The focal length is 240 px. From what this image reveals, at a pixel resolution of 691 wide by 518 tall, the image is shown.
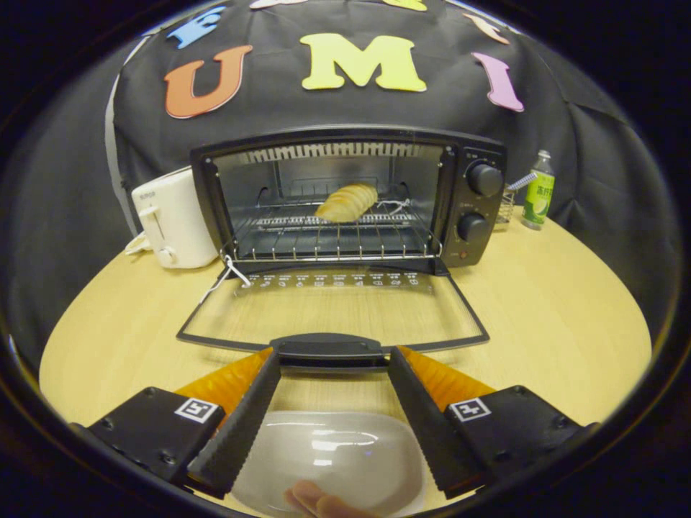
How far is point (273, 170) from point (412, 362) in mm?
394

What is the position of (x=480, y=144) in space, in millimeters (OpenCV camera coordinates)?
(134, -132, 178)

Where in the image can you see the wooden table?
(554, 309)

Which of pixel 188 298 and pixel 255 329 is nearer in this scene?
pixel 255 329

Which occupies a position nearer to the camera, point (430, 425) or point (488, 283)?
point (430, 425)

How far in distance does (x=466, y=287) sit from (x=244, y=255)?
10.85 inches

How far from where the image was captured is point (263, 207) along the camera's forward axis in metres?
0.35

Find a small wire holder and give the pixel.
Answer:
(506, 205)

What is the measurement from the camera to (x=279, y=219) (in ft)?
1.12

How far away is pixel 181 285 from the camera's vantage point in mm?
275

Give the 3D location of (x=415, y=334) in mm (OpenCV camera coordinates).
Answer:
(67, 81, 207)

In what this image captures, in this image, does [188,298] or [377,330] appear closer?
[377,330]

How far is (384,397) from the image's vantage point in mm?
152

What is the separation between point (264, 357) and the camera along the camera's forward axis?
0.13 m

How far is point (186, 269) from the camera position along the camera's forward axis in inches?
12.06

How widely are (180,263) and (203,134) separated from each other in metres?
0.48

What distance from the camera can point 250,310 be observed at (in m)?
0.24

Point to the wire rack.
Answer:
(331, 241)

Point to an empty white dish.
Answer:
(331,460)

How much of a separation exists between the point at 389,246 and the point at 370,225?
6.3cm

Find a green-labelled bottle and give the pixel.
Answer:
(538, 191)

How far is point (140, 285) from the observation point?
0.891 feet
